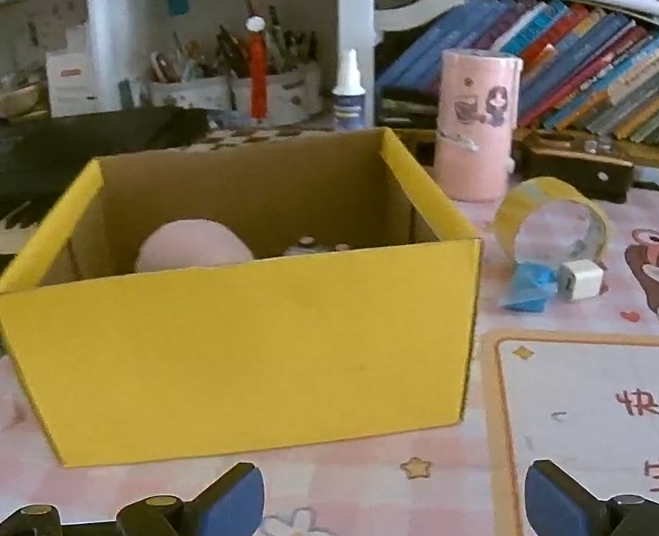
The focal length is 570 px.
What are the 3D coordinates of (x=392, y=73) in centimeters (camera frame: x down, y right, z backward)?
(-26.9, 8.1, -75.5)

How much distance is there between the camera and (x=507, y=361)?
0.36m

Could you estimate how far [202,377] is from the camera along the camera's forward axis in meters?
0.27

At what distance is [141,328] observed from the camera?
0.25m

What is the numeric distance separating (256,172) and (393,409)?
0.22m

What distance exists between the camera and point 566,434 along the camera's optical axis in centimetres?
29.8

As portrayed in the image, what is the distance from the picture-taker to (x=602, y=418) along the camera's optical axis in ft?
1.00

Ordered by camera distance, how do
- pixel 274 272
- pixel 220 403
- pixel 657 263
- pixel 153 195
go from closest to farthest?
1. pixel 274 272
2. pixel 220 403
3. pixel 153 195
4. pixel 657 263

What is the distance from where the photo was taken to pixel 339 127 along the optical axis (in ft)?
1.93

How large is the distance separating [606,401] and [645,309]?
13.2 cm

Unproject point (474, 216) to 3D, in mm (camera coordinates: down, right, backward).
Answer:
(-55, 148, -574)

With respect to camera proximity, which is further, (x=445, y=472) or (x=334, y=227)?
(x=334, y=227)

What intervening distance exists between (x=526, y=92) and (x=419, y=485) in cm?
62.1

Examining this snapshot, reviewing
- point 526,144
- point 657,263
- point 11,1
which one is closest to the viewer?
point 657,263

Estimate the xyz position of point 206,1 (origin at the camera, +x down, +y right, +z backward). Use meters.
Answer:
(-0.488, -0.234, -0.952)

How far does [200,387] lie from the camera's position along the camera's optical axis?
0.27 metres

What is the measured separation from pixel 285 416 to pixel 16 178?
592mm

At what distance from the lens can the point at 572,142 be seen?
625mm

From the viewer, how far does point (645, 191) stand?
2.148 feet

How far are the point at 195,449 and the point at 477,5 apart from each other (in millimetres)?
659

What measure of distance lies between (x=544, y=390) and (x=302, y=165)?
24.4 cm

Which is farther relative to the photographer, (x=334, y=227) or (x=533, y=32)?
(x=533, y=32)

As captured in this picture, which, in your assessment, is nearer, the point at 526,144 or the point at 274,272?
the point at 274,272
